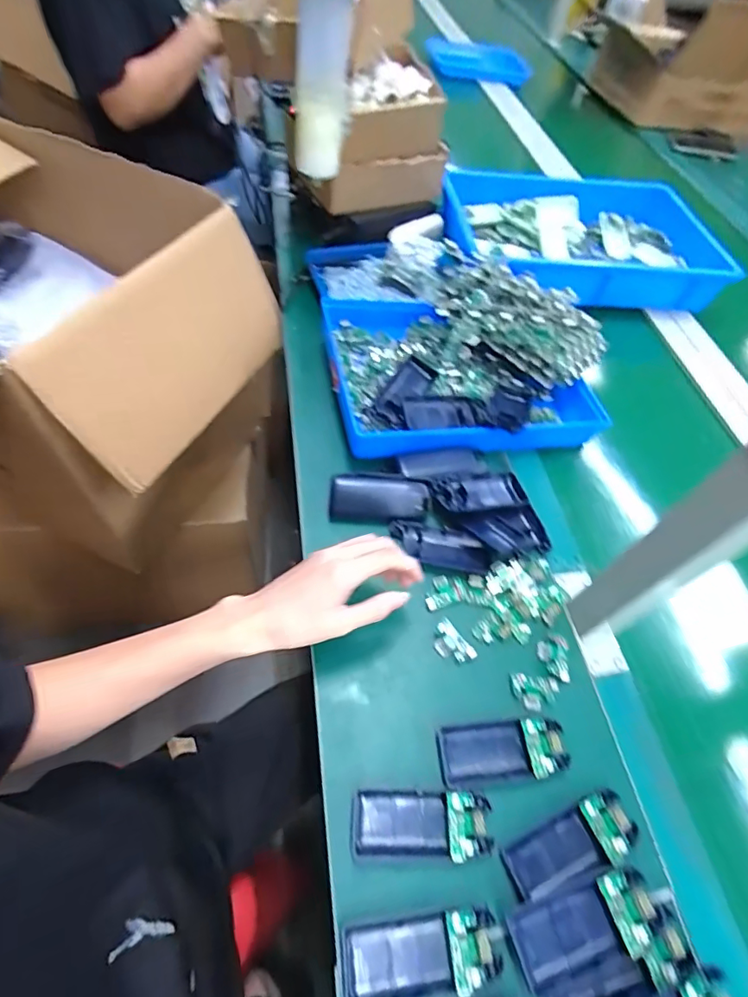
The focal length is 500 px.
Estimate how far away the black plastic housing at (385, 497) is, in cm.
52.1
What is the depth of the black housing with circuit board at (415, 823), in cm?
36.7
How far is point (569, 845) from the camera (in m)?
0.360
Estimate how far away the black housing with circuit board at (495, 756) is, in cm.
40.0
